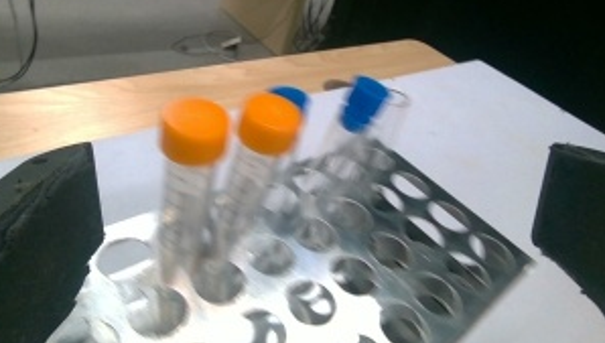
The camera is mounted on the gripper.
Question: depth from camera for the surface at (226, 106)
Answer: 16.0 in

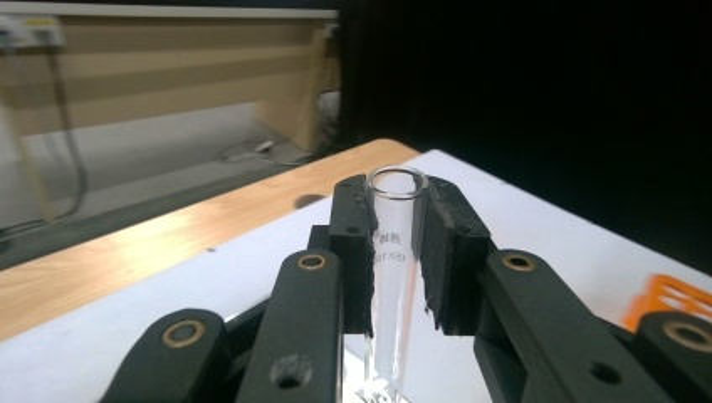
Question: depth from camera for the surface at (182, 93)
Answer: 56.7 in

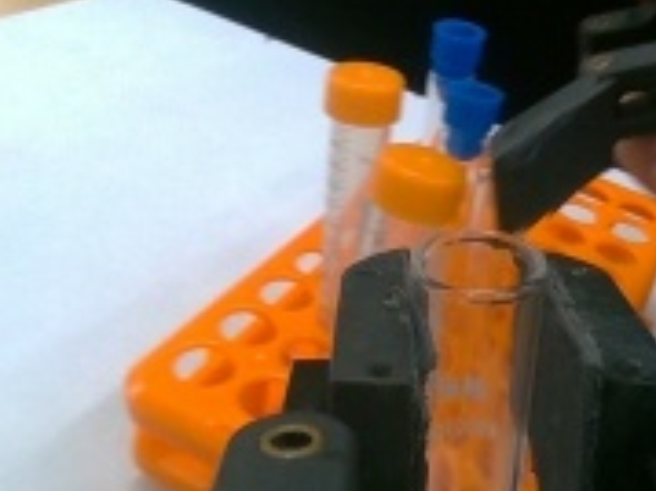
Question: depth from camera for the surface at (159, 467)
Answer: 9.3 in

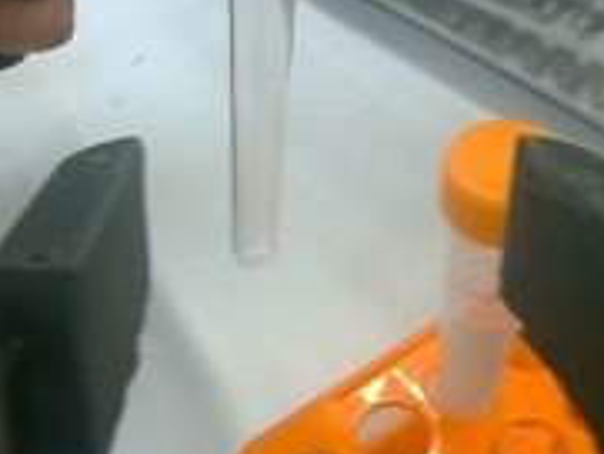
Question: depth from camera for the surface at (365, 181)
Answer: 12.6 in

